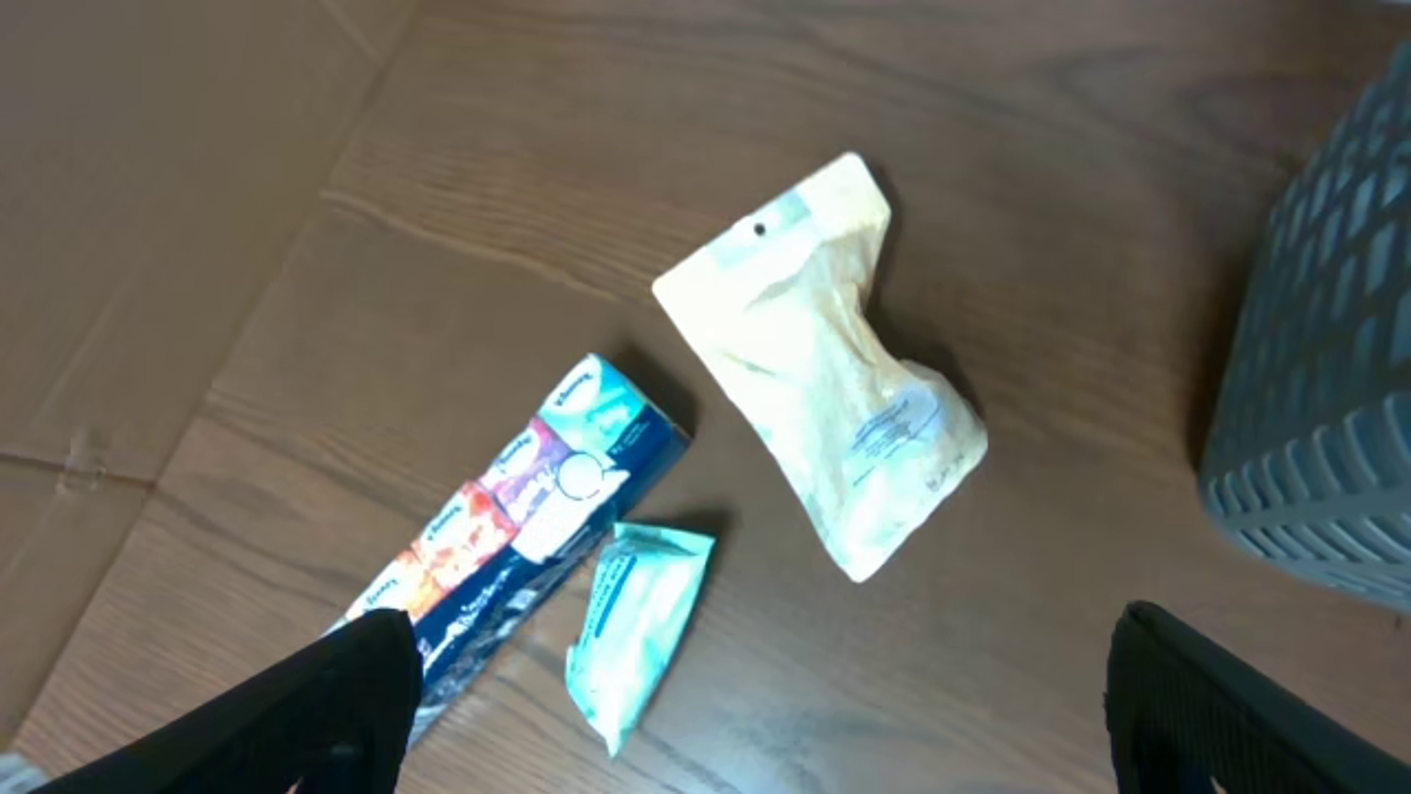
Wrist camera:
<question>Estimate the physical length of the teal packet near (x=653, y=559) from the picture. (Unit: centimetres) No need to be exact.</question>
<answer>12 centimeters</answer>
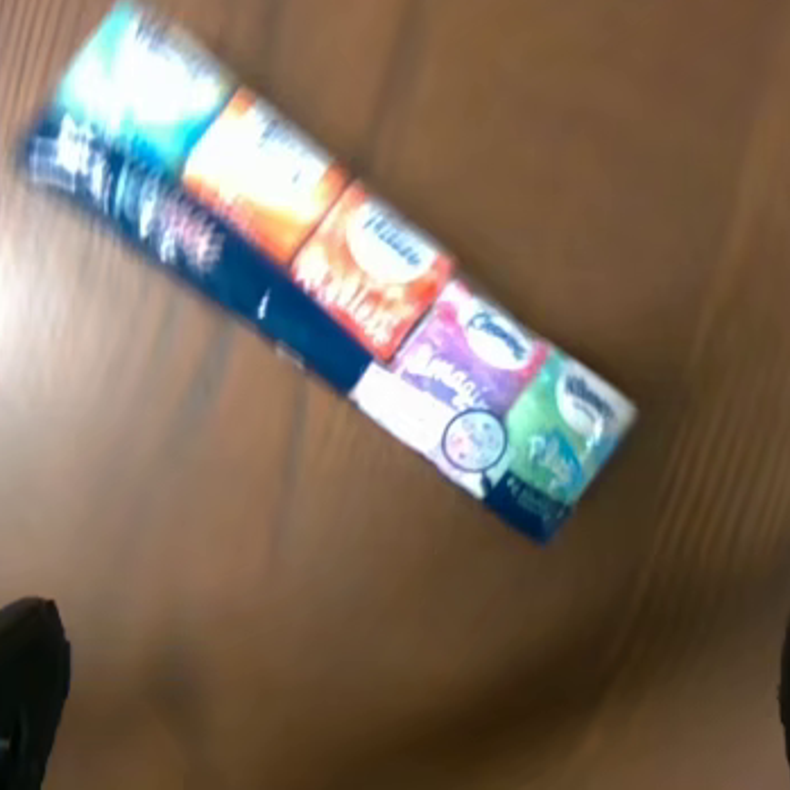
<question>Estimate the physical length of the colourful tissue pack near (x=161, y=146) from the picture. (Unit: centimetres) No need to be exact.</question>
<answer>26 centimeters</answer>
